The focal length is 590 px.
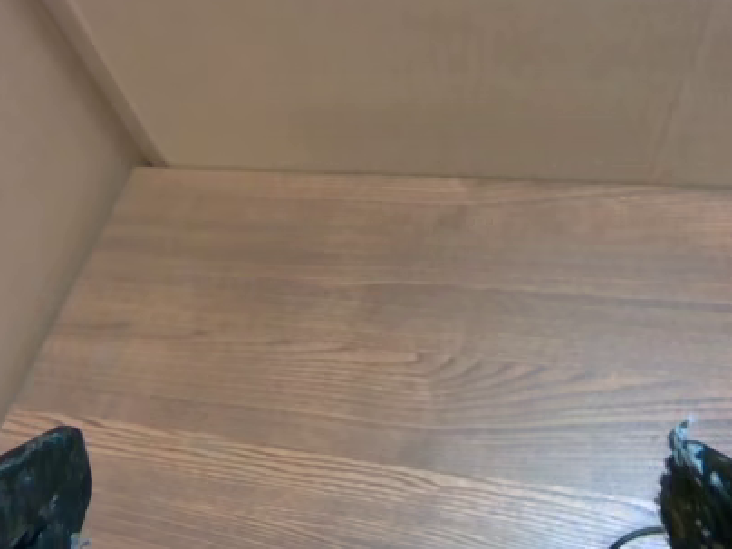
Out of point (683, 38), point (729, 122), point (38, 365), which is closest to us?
point (683, 38)

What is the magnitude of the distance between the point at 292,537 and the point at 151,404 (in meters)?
0.229

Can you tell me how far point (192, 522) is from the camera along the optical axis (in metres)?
0.602

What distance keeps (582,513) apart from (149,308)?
550mm

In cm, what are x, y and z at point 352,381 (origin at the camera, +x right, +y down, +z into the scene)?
(-1.5, 11.7, 65.3)

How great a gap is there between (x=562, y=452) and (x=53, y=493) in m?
0.560

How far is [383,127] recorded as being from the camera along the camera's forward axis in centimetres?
73.7

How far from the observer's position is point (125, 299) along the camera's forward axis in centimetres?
77.0

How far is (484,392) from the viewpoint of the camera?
0.618 metres

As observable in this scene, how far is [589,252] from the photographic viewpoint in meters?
0.684

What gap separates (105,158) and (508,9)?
0.610 m

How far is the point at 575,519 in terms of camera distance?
0.540 meters

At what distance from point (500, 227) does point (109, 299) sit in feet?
1.676

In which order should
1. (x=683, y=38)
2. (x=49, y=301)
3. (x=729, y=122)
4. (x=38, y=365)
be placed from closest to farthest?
1. (x=683, y=38)
2. (x=729, y=122)
3. (x=38, y=365)
4. (x=49, y=301)

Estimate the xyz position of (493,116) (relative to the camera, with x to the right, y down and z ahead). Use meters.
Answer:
(0.151, -0.186, 0.686)

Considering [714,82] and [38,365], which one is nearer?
[714,82]

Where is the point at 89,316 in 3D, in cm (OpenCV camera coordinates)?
(-35.4, 5.3, 76.6)

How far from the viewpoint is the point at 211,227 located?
0.811 metres

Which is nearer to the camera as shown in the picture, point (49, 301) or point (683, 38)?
point (683, 38)

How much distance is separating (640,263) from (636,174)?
12.2cm

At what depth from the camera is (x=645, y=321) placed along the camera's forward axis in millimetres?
627

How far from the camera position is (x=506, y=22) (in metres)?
0.581

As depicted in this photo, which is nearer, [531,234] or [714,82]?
[714,82]
